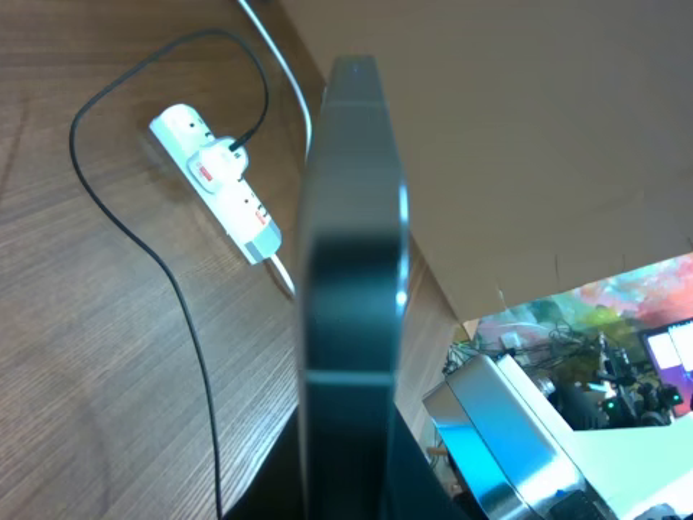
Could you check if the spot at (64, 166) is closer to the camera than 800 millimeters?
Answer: yes
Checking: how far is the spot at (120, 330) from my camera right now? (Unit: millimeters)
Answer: 425 millimeters
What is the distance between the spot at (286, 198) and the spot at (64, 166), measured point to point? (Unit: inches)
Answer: 11.9 inches
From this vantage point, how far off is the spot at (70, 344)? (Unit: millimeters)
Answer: 387 millimeters
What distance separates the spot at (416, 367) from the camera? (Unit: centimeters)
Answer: 81.3 centimeters
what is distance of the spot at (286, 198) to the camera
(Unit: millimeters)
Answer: 679 millimeters
